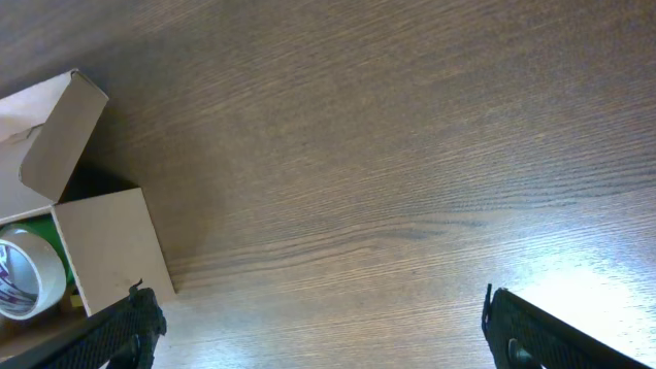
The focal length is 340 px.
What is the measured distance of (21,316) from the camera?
0.34m

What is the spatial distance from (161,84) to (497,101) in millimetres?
330

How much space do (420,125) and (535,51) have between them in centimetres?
10.8

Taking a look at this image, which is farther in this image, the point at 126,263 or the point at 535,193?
the point at 126,263

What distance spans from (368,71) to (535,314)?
264 millimetres

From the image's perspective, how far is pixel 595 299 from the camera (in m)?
0.29

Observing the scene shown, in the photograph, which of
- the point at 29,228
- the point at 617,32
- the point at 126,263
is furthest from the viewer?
the point at 29,228

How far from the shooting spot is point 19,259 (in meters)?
0.35

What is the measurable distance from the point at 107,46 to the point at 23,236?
0.22 metres

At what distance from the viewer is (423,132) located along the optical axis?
0.992ft

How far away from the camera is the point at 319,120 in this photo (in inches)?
12.63

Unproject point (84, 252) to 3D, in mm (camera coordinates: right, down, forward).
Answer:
(-220, 61, 298)

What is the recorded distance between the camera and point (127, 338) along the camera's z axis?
7.8 cm

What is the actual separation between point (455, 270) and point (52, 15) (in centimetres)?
50.8

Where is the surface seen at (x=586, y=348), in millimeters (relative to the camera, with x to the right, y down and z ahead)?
(48, 31, 62)

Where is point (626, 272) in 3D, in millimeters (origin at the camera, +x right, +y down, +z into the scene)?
(255, 75, 286)

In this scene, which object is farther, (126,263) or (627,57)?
(126,263)

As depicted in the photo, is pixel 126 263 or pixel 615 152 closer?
pixel 615 152

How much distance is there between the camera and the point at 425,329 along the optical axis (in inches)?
13.13

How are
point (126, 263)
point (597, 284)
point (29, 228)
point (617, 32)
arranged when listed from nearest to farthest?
point (617, 32) → point (597, 284) → point (126, 263) → point (29, 228)

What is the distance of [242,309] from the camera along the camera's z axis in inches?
14.82

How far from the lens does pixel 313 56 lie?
312mm

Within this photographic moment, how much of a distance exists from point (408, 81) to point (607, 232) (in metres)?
0.21
